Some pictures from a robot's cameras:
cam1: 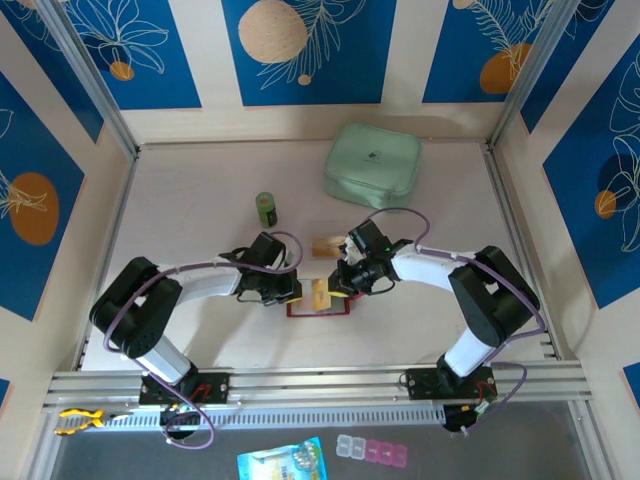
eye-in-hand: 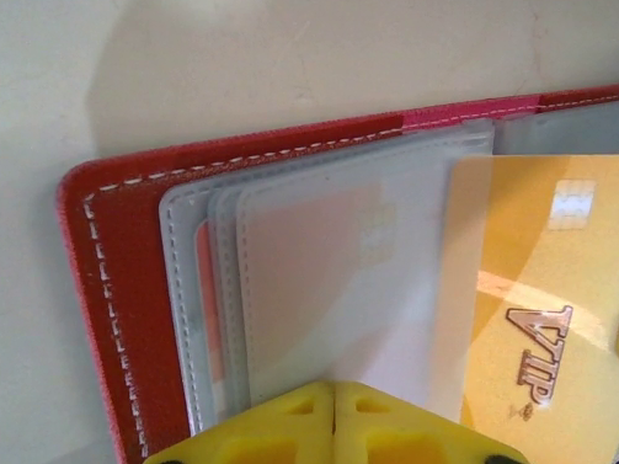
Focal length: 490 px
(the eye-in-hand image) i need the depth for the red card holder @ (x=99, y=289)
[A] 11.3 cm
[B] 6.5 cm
[B] 6.5 cm
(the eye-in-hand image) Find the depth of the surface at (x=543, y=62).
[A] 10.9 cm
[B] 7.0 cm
[A] 10.9 cm
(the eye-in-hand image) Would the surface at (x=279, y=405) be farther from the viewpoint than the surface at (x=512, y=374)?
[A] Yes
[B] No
[B] No
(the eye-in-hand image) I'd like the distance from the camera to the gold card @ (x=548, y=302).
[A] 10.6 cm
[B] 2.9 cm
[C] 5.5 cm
[A] 10.6 cm
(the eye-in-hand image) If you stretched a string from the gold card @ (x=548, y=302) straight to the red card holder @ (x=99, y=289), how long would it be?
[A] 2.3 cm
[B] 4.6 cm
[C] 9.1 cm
[C] 9.1 cm
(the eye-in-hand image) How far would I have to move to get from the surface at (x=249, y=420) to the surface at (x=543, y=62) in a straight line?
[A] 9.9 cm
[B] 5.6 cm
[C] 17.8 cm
[A] 9.9 cm
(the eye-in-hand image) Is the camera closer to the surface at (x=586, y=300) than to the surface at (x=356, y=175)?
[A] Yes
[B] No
[B] No
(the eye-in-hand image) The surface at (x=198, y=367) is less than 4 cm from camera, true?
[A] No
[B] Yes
[A] No
